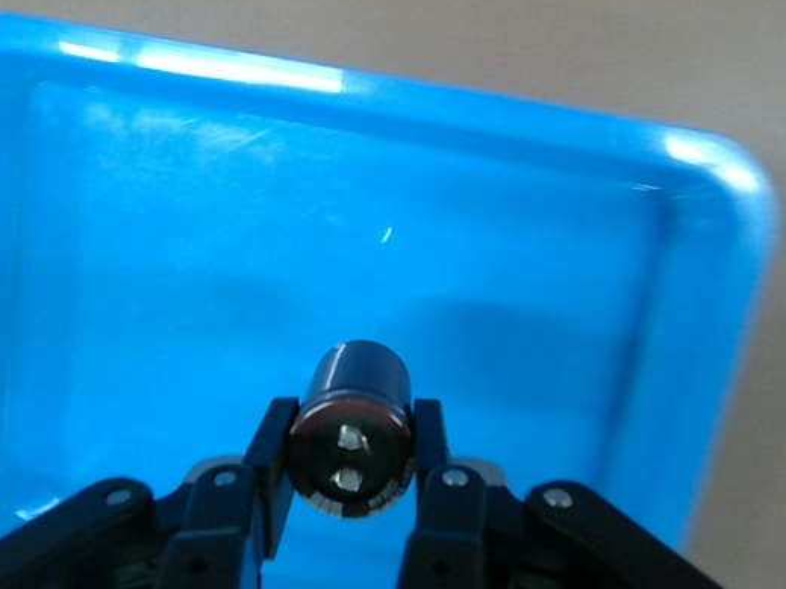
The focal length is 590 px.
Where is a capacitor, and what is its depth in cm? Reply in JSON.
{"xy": [350, 438], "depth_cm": 14.1}
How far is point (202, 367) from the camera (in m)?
0.274
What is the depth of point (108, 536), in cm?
10.1
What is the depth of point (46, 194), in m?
0.263
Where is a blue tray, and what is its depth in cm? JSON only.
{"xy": [159, 221], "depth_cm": 26.3}
